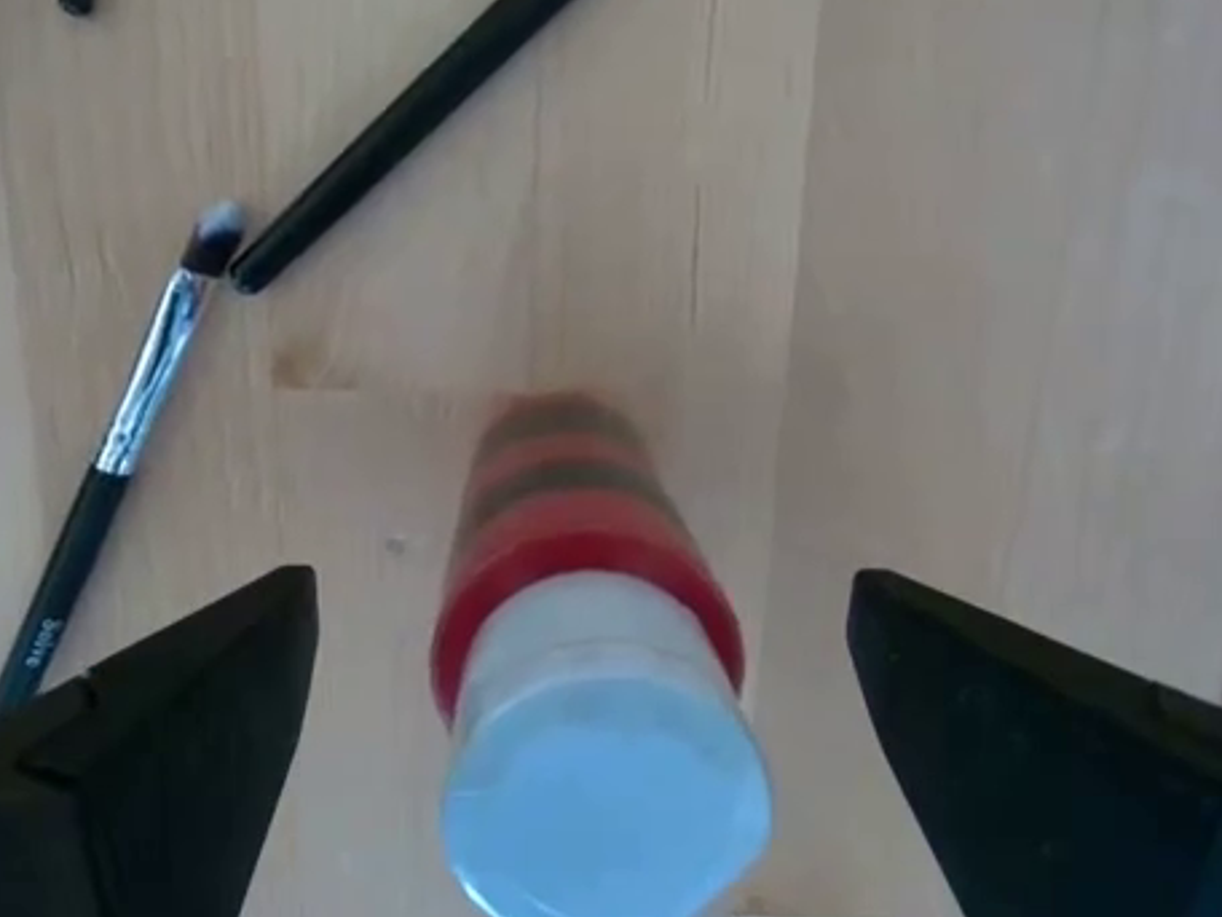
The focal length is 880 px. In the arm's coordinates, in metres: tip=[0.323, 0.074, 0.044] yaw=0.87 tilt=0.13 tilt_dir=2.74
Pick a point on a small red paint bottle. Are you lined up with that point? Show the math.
Small red paint bottle: pixel (588, 556)
Going straight down, the gripper lands at: (595, 606)
Gap right in the picture ≈ -0.003 m
Gap up in the picture ≈ 0.012 m
Picture right, in the arm's axes = (cos(yaw), sin(yaw)) = (cos(0.87), sin(0.87)) = (0.645, 0.764)
Picture up, in the arm's axes = (-sin(yaw), cos(yaw)) = (-0.764, 0.645)
Move = gap right · picture right + gap up · picture up = -0.003 · (0.645, 0.764) + 0.012 · (-0.764, 0.645) = (-0.011, 0.005) m
New position = tip + move = (0.323, 0.074) + (-0.011, 0.005) = (0.312, 0.079) m
Length of the move = √((-0.011)² + 0.005²) = 0.012 m
Lined up (within 0.02 m)? 0.012 < 0.02, so yes
